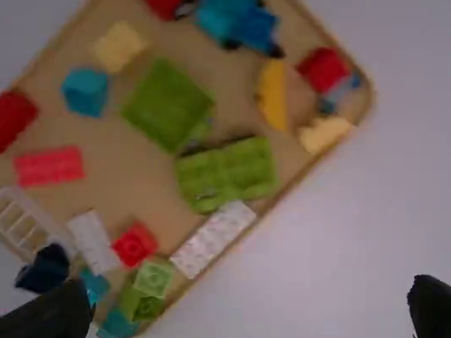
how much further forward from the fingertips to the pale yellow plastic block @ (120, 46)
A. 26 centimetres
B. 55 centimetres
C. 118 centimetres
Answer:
A. 26 centimetres
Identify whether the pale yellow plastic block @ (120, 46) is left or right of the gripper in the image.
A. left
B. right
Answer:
A. left
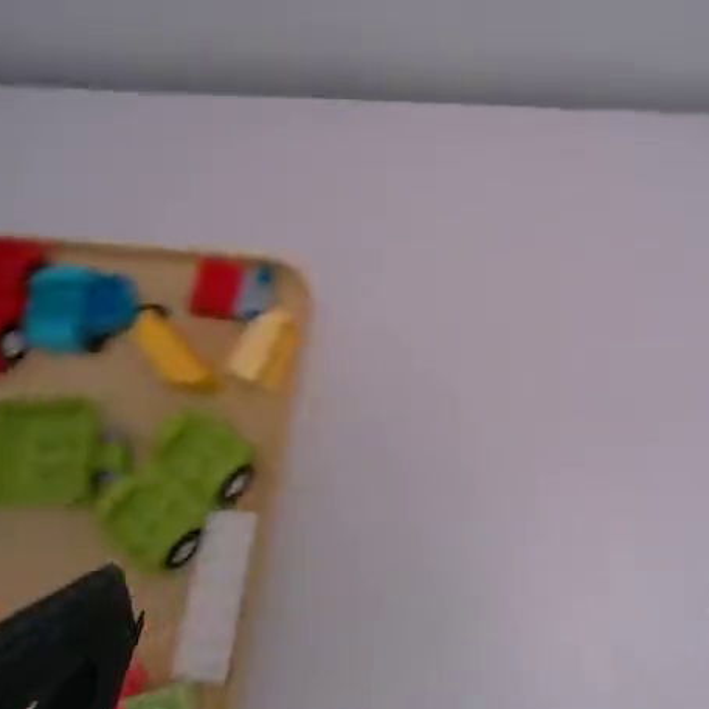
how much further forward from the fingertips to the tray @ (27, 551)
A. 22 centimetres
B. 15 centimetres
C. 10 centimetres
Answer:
A. 22 centimetres
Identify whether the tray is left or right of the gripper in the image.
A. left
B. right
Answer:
A. left
